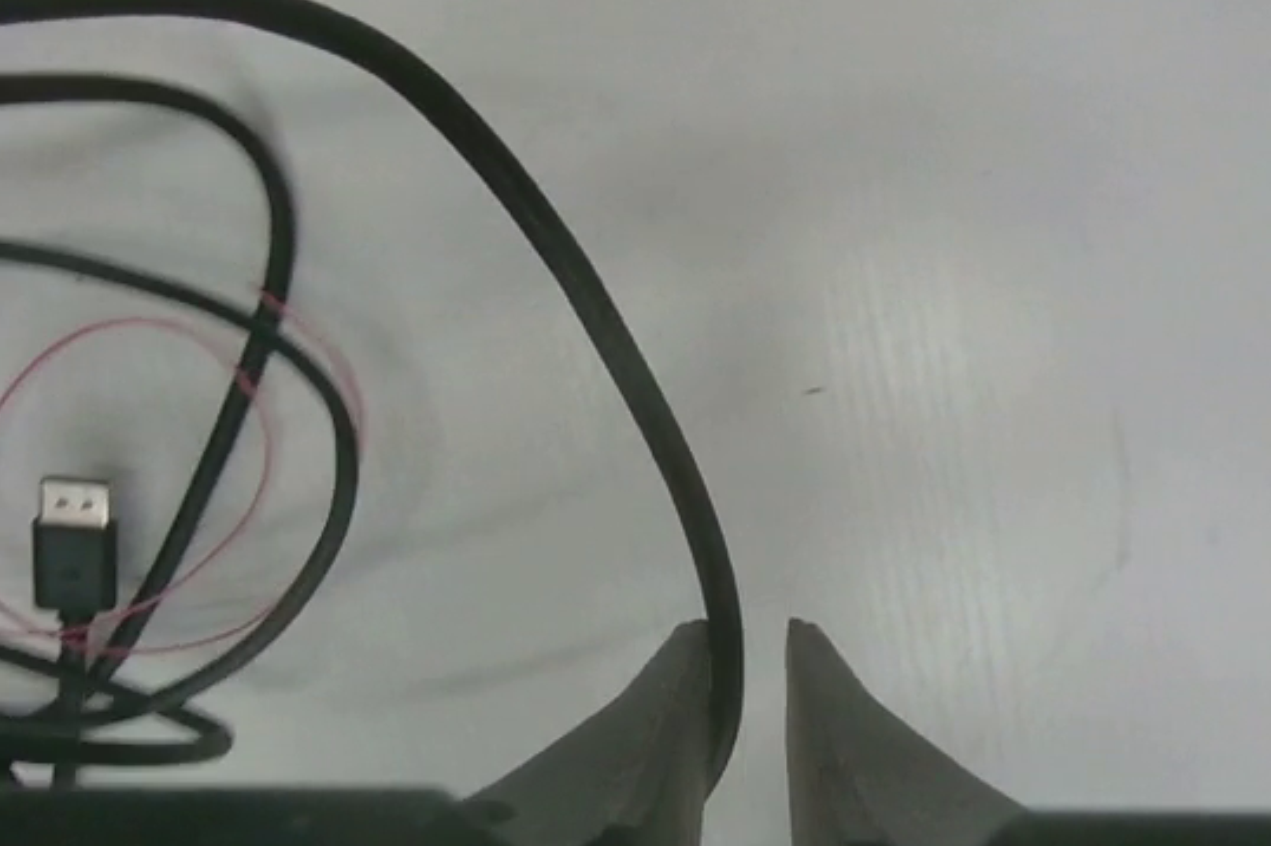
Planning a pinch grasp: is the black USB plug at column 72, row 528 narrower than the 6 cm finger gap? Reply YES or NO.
YES

